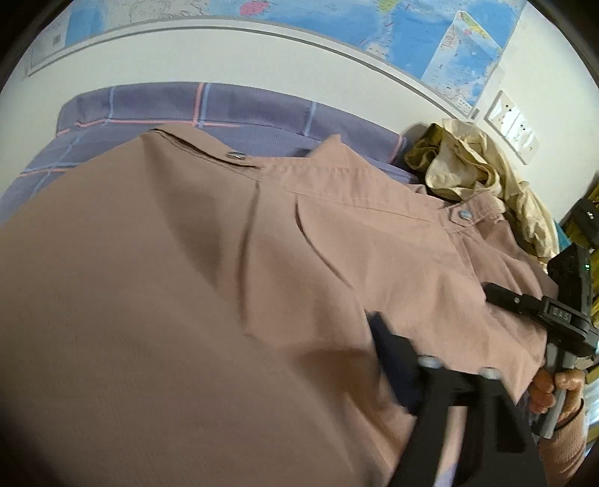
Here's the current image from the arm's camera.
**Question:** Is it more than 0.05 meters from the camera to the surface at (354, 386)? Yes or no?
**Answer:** yes

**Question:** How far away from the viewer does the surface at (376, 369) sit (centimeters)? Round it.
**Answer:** 9 centimeters

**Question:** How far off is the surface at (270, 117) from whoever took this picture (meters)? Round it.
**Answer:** 0.29 meters

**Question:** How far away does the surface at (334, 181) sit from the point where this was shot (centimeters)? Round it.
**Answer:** 18 centimeters

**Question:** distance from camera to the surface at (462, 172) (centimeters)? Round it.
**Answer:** 25 centimeters

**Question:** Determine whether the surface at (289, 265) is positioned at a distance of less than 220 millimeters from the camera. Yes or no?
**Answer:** yes

